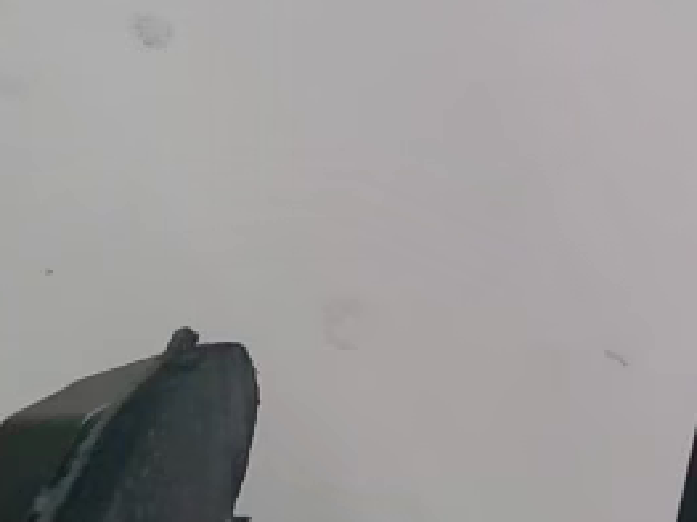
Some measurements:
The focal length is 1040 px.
Can you tell me whether the point at column 584, row 361 or the point at column 162, row 419 is closer to the camera? point at column 162, row 419
Tell me the distance from the viewpoint to the point at column 488, row 287. [mm] 204
What's the 3D distance the point at column 488, row 287 to the point at column 584, row 361, in mm? 26
Which one is closer up, the point at column 398, row 377 or the point at column 693, row 274? point at column 398, row 377
what is distance between the point at column 488, row 343 and the point at column 398, row 377
[mm] 23
I'd like to know the distance between the point at column 311, row 282 and the point at column 162, row 419. [mm] 104
is the camera less than 300 mm away from the point at column 488, row 343 yes
Would you say the point at column 311, row 282 lies more than 400 mm from where the camera is? no
